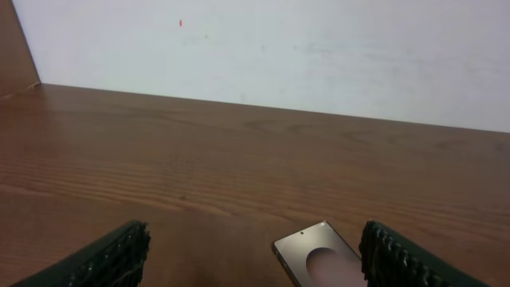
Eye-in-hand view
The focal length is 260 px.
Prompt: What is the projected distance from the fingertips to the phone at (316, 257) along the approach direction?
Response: 123 mm

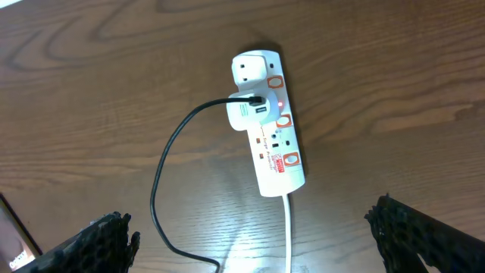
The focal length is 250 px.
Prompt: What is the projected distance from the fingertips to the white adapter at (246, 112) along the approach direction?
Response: 238 mm

